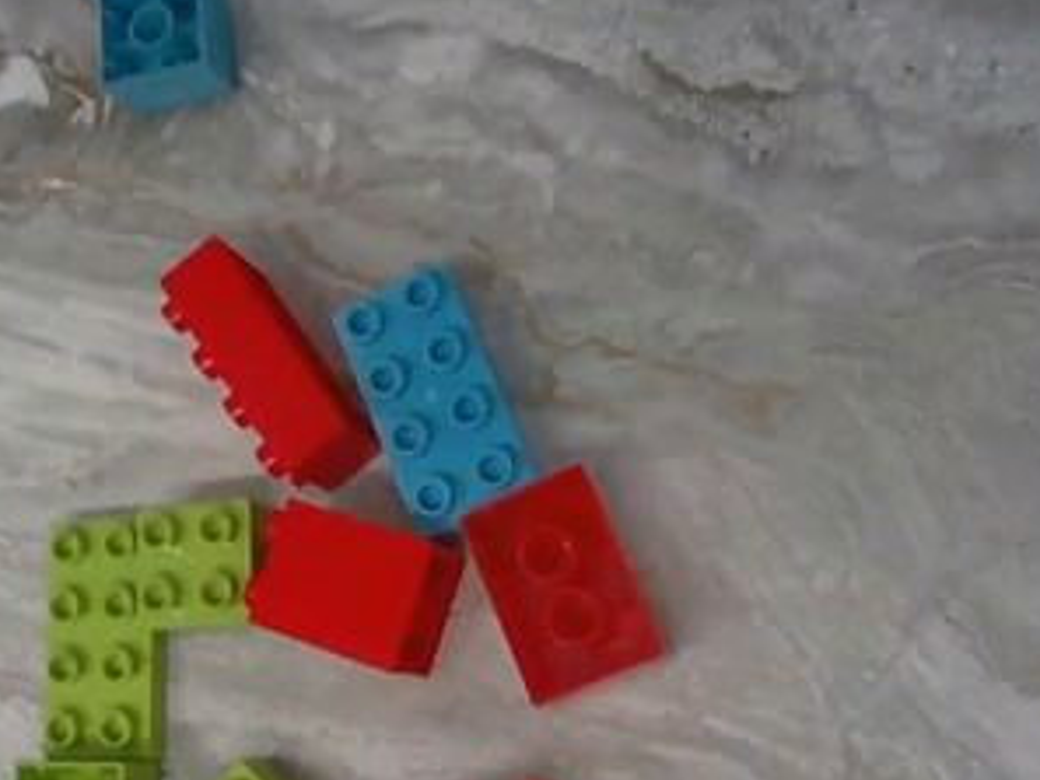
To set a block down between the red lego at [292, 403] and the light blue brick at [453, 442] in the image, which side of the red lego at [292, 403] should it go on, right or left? right
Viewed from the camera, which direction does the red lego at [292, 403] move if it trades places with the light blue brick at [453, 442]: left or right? right
